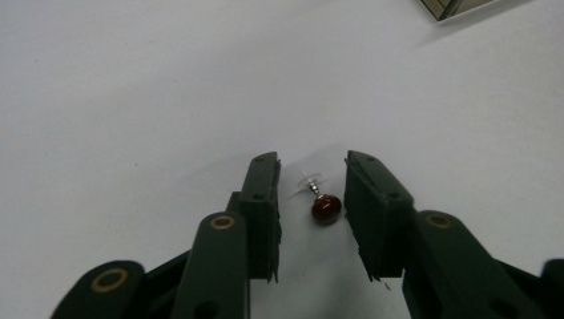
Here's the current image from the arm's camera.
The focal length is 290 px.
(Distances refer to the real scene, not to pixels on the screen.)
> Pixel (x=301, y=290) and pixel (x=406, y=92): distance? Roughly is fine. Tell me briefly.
About 96 millimeters.
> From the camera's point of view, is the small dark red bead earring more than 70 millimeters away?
yep
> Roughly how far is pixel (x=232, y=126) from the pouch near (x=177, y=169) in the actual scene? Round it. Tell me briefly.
I can't spot any pouch.
